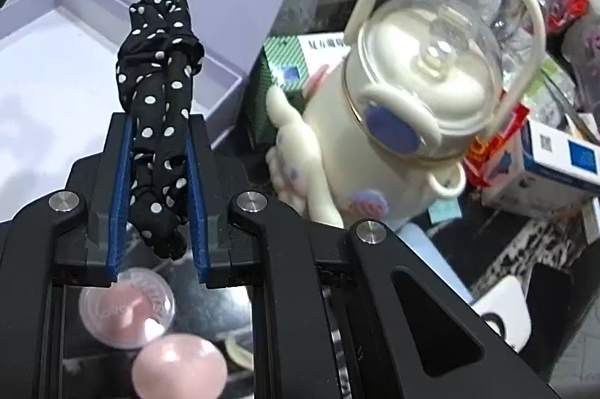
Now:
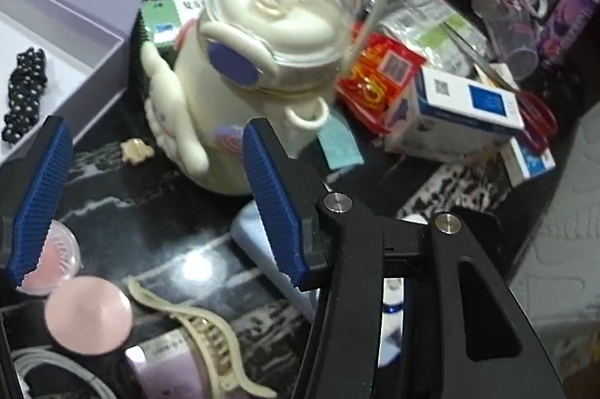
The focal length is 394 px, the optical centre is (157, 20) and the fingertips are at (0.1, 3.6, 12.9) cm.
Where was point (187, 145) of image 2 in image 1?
[323, 208]
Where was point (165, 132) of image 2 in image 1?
[291, 189]
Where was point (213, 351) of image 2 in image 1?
out of view
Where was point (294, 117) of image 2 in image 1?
[435, 184]
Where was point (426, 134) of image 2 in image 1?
[524, 189]
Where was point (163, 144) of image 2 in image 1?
[287, 201]
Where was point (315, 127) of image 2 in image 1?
[452, 194]
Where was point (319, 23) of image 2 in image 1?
[474, 86]
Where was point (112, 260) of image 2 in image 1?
[209, 312]
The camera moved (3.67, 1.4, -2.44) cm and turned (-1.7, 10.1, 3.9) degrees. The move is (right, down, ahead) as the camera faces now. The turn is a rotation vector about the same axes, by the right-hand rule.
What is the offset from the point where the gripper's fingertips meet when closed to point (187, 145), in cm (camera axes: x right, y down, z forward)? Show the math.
Match in image 1: (323, 208)
Lens distortion: too large to triangulate
Estimated depth ≈ 18.9 cm
Right of the camera ≈ 1.5 cm
Down from the camera ≈ 6.3 cm
Offset = (right, down, depth) - fingertips = (1.5, 6.3, 18.9) - (0.1, 3.6, 12.9) = (1.4, 2.7, 6.0) cm
Would the fingertips close on that exact spot? no
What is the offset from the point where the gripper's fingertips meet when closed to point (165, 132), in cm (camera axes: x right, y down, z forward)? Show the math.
Match in image 1: (291, 189)
Lens distortion: too large to triangulate
Estimated depth ≈ 21.4 cm
Right of the camera ≈ 0.5 cm
Down from the camera ≈ 6.3 cm
Offset = (right, down, depth) - fingertips = (0.5, 6.3, 21.4) - (0.1, 3.6, 12.9) = (0.4, 2.7, 8.5) cm
Would the fingertips close on that exact spot? no
